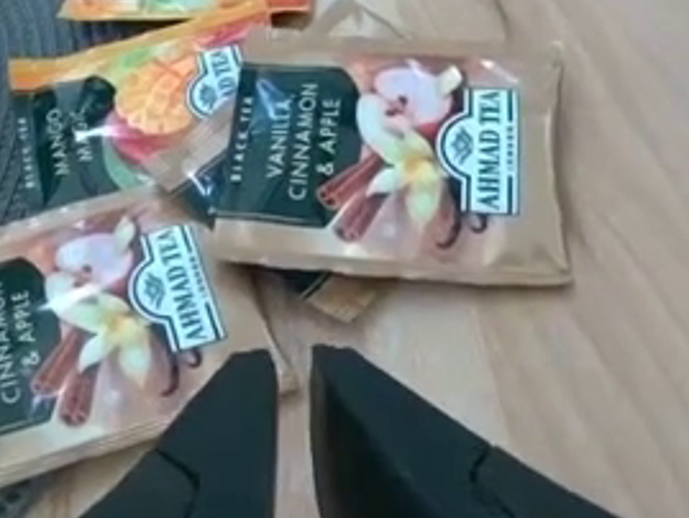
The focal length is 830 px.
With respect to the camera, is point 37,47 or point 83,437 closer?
point 83,437

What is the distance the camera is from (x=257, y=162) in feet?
0.650

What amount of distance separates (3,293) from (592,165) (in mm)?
140

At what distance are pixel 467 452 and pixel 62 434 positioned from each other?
121 mm

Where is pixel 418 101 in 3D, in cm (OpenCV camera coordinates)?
(1.7, -3.8, 20.3)

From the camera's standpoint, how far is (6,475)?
0.552ft

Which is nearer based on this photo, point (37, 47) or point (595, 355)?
point (595, 355)

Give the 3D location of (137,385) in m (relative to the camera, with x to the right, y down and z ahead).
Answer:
(-0.046, 0.028, 0.178)

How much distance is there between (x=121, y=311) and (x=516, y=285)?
0.087 meters

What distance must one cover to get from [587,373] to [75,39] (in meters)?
0.177

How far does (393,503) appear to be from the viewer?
0.075 metres

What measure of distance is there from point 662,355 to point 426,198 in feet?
0.187

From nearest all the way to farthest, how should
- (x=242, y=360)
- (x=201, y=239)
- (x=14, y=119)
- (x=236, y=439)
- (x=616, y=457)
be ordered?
1. (x=236, y=439)
2. (x=242, y=360)
3. (x=616, y=457)
4. (x=201, y=239)
5. (x=14, y=119)

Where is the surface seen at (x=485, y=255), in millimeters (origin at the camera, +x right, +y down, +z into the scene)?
(30, -1, 189)

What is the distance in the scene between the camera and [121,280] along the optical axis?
18.8cm

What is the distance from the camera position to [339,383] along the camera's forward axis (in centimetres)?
9.4

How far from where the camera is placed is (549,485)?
0.237 feet

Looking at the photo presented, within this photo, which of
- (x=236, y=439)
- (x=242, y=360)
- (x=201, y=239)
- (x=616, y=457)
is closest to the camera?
(x=236, y=439)

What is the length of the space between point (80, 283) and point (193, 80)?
0.220 ft

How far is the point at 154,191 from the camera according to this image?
203 millimetres

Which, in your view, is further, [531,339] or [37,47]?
[37,47]

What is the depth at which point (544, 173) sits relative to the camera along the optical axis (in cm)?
19.7

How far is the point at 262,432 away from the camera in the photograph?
8.0cm
